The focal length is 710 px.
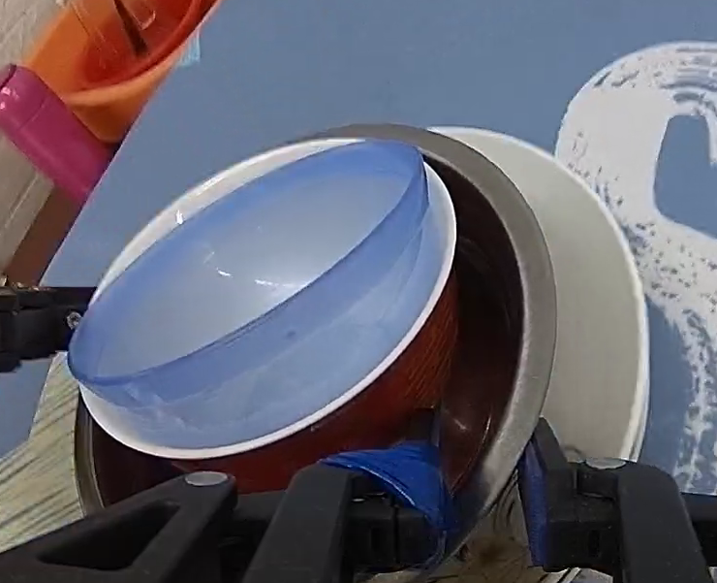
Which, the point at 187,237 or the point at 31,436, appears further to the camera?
the point at 31,436

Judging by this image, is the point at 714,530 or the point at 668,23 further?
the point at 668,23

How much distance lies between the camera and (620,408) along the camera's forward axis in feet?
0.471

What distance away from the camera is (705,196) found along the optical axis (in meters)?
0.224

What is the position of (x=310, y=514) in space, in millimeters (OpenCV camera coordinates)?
(-6, 27, 84)

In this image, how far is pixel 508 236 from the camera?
0.151m

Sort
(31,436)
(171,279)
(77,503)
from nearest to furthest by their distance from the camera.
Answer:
(171,279) < (77,503) < (31,436)

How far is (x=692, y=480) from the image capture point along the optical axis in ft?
0.601

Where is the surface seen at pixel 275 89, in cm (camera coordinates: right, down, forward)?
(-4.6, -10.7, 37.8)

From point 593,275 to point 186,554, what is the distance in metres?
0.130

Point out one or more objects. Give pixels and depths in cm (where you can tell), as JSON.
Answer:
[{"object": "white plate", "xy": [604, 278], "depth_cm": 17.2}, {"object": "red bowl", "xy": [385, 396]}, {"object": "steel bowl", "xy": [528, 298], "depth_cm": 13.8}]

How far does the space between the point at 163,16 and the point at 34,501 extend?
25.15 inches

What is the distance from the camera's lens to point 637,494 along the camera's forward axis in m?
0.083

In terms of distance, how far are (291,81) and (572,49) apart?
15.4cm

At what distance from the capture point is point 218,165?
366 mm

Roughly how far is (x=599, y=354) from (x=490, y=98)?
0.557 ft

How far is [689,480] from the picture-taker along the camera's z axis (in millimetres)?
184

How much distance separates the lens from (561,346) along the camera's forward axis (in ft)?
0.538
